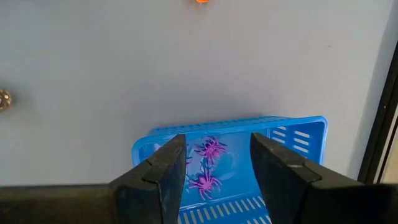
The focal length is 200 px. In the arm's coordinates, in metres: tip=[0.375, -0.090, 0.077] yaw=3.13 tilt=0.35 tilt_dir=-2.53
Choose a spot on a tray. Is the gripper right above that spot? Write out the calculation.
Tray: pixel (298, 134)
Where the gripper would land: (203, 134)
Gap right in the image ≈ 0.099 m
Gap up in the image ≈ -0.014 m
Image right, in the arm's axes = (cos(yaw), sin(yaw)) = (cos(3.13), sin(3.13)) = (-1.000, 0.012)
Image up, in the arm's axes = (-sin(yaw), cos(yaw)) = (-0.012, -1.000)
Move = gap right × image right + gap up × image up = 0.099 × (-1.000, 0.012) + (-0.014) × (-0.012, -1.000) = (-0.099, 0.015) m
New position = tip + move = (0.375, -0.090) + (-0.099, 0.015) = (0.276, -0.075) m
Distance to move = √((-0.099)² + 0.015²) = 0.100 m
Lined up (within 0.02 m)? 0.100 ≥ 0.02, so no
